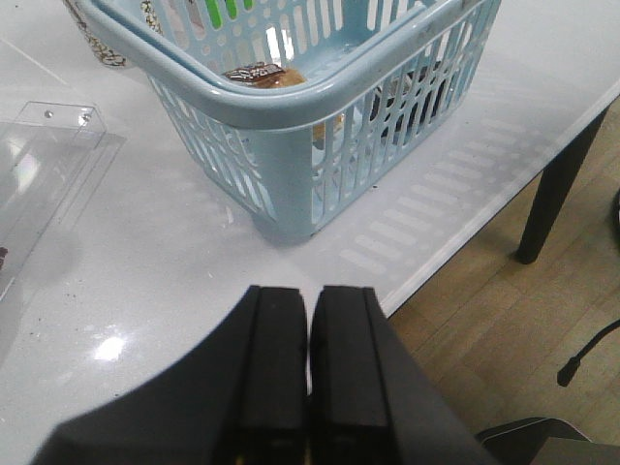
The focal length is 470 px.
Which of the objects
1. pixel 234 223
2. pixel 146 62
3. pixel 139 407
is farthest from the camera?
pixel 234 223

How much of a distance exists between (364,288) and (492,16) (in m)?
0.374

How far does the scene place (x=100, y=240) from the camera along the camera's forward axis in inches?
16.96

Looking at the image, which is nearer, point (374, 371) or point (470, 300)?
point (374, 371)

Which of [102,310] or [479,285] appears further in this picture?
[479,285]

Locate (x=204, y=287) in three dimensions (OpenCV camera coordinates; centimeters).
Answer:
(-8.8, 6.3, 39.5)

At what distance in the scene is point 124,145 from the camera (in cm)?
50.1

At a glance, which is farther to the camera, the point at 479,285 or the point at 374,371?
the point at 479,285

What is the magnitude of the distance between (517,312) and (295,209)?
3.224 feet

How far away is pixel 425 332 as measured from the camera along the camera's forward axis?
3.772 ft

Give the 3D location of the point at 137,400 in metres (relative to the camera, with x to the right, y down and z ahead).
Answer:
(-0.025, 0.027, 0.068)

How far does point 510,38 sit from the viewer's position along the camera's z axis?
1.846 feet

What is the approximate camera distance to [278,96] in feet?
0.810

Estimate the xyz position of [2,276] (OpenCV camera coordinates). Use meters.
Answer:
(-0.265, 0.056, 0.412)

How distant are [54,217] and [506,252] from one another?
3.659 feet

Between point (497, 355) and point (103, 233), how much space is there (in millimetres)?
964

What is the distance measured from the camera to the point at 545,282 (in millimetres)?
1204

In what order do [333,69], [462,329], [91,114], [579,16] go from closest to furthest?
[333,69]
[91,114]
[579,16]
[462,329]

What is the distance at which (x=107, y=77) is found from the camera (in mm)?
573

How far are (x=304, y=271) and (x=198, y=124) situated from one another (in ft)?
0.479

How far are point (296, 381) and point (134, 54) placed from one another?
26.9cm

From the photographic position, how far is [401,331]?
1.158 meters

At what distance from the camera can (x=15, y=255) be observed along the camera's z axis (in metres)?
0.427
